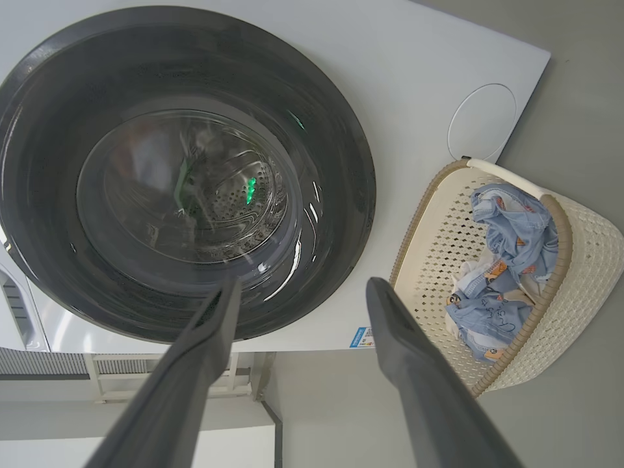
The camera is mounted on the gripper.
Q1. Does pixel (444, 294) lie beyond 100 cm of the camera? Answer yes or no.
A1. No.

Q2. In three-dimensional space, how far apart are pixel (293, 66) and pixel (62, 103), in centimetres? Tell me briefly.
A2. Somewhere around 23.0 cm.

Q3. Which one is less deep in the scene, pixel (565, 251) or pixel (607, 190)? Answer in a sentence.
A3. That's pixel (565, 251).

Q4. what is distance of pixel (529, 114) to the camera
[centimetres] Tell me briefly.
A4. Looks like 46.8 cm.

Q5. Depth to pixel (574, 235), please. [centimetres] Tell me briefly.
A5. Looks like 30.3 cm.

